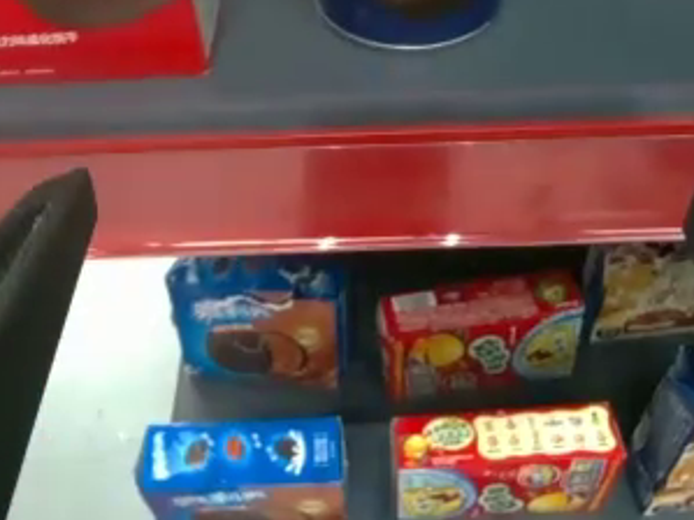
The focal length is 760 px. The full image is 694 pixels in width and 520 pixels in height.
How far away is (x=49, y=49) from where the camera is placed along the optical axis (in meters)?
0.246

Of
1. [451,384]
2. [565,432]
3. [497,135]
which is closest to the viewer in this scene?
[497,135]

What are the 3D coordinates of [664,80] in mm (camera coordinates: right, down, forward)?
(99, -56, 239)

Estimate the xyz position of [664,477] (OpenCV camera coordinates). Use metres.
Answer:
(0.209, 0.142, 0.507)

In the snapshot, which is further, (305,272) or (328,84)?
(305,272)

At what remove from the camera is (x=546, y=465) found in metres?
0.499

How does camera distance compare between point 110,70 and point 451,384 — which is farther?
point 451,384

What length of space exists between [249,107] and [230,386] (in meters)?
0.419

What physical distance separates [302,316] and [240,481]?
0.449ft

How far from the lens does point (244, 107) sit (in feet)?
0.797

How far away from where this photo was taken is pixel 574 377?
0.609 metres

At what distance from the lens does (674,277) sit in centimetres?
57.5

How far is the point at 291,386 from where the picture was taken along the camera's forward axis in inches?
24.65

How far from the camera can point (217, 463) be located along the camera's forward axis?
501 millimetres

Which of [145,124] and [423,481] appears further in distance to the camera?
[423,481]

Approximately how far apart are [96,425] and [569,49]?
1.092m

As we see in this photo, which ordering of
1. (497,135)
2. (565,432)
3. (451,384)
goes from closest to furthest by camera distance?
1. (497,135)
2. (565,432)
3. (451,384)

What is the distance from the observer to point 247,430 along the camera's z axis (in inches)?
20.16

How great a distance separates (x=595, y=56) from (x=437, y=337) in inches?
13.37

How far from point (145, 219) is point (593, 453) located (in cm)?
35.8

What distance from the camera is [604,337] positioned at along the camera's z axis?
0.622 m

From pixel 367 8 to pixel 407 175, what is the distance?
0.058 metres

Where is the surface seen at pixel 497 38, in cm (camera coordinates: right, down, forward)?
(5.1, -7.5, 25.7)
